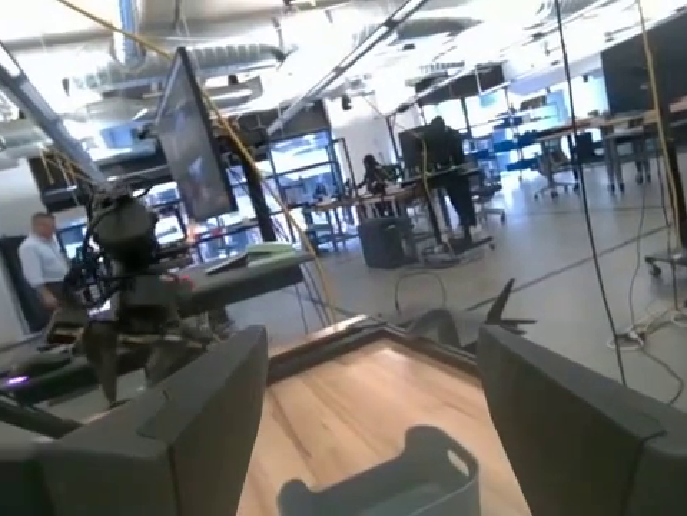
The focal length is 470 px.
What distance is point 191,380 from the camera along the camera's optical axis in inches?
2.91

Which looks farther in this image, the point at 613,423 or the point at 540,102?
the point at 540,102

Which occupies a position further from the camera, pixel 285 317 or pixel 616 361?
pixel 285 317

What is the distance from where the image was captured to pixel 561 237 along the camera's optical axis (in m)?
4.38

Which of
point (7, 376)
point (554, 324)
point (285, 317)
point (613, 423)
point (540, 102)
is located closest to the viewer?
point (613, 423)

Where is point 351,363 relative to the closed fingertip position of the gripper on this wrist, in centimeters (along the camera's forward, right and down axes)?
(67.4, 0.4, 15.9)

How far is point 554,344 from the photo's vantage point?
8.212 ft

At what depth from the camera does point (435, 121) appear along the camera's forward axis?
15.000 feet

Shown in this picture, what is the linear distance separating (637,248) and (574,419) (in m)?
4.17

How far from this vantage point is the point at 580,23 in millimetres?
4603

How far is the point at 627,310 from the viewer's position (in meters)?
2.68

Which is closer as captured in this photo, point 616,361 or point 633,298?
point 616,361

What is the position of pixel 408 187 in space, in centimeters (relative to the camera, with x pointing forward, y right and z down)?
(470.8, 65.5, -71.5)

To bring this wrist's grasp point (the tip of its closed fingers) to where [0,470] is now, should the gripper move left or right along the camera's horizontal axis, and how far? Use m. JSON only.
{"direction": "left", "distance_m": 0.034}

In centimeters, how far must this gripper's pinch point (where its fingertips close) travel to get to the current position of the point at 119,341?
49.6

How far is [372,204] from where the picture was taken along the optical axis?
5.01 meters

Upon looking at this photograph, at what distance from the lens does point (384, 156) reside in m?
5.28

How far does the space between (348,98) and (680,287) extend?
371.4 centimetres

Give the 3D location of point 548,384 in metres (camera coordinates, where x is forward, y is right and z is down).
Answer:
(0.078, 0.034, 0.021)

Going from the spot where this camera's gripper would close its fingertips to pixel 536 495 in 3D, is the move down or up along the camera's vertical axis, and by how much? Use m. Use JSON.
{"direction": "down", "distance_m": 0.023}

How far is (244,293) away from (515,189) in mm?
4670

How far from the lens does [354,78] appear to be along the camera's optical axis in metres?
5.23

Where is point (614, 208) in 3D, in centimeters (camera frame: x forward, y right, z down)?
(463.8, 270.0, -49.1)

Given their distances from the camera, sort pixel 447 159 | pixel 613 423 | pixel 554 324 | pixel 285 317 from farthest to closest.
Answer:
pixel 447 159 > pixel 285 317 > pixel 554 324 > pixel 613 423

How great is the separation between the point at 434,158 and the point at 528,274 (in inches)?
62.24

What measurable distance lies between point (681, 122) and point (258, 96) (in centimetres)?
398.8

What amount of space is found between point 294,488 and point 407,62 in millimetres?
5425
